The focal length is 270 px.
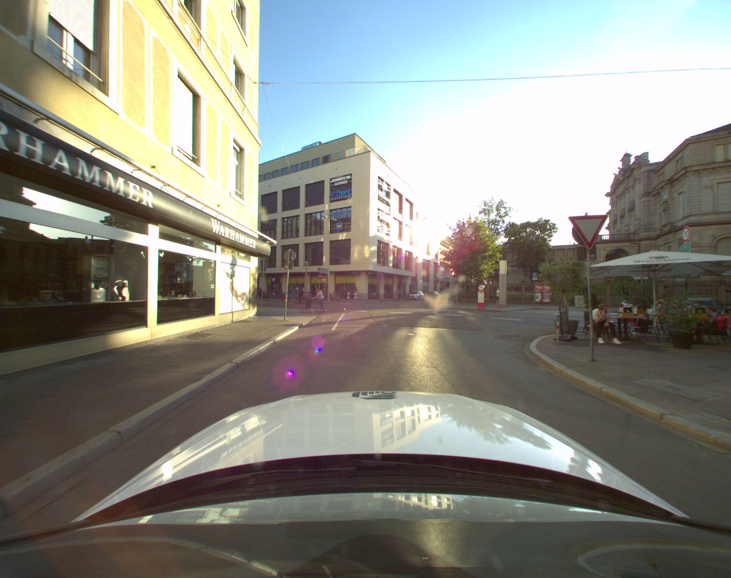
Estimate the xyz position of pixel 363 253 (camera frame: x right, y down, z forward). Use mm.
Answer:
(-917, -4330, 35696)

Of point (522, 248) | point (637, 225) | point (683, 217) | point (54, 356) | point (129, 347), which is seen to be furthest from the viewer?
point (522, 248)

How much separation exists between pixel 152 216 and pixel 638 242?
47.9 m

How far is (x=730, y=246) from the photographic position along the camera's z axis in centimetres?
2555

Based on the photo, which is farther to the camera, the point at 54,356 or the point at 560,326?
the point at 560,326

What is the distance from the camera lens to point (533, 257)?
6213 cm

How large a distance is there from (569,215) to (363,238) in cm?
3082

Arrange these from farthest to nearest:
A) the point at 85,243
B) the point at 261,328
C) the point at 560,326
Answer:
1. the point at 85,243
2. the point at 261,328
3. the point at 560,326

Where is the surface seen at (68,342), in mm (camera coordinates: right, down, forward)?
(-5404, 968, 4895)

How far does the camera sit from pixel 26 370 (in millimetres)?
4280

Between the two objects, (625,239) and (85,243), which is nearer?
(85,243)

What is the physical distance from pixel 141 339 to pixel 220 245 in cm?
464

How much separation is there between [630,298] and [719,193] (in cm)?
2773

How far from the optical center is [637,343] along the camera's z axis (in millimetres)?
7958

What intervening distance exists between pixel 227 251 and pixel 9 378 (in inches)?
348

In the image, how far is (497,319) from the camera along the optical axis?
46.9 feet

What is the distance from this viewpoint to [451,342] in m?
8.05

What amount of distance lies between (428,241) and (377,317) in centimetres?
5137

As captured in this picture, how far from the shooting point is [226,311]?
35.1 feet

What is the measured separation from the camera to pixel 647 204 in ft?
111

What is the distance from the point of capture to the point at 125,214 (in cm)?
631

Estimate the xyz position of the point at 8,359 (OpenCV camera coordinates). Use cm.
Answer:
(-537, 105, 405)

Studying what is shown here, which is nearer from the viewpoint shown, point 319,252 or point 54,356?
point 54,356
